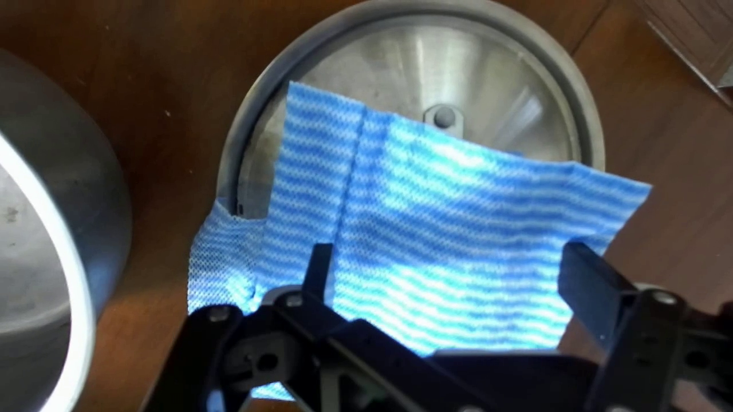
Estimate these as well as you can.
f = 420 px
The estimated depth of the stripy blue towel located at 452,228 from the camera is 0.171 m.
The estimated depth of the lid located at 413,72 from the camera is 0.186 m.
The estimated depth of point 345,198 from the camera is 0.166 m.
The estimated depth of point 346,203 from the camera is 0.167 m.
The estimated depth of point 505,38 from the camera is 0.188 m.
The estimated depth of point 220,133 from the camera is 0.182 m.
